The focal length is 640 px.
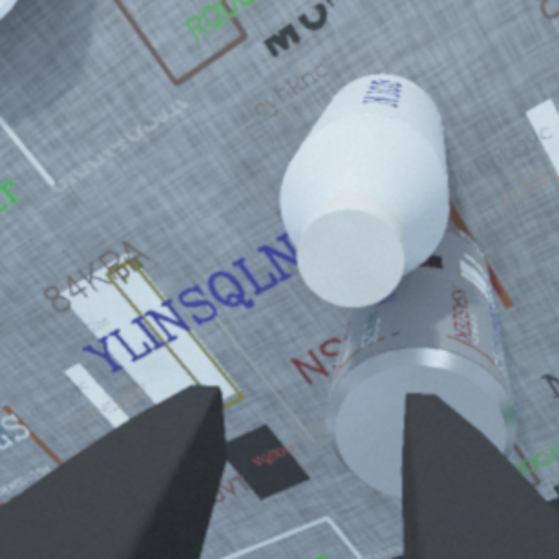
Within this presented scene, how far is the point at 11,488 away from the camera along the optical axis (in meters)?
0.46

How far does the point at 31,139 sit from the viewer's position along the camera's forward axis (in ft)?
1.10

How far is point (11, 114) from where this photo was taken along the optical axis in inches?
13.04

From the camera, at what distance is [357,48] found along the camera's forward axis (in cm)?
28.0

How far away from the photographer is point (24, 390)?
1.356 feet

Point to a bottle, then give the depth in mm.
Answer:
(368,190), 186 mm

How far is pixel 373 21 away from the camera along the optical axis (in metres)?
0.27

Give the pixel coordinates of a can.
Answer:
[421, 355]

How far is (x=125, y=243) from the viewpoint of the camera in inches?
13.86

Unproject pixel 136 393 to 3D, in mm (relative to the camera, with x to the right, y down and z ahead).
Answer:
(-82, 66, 398)

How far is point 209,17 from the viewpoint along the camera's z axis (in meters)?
0.29
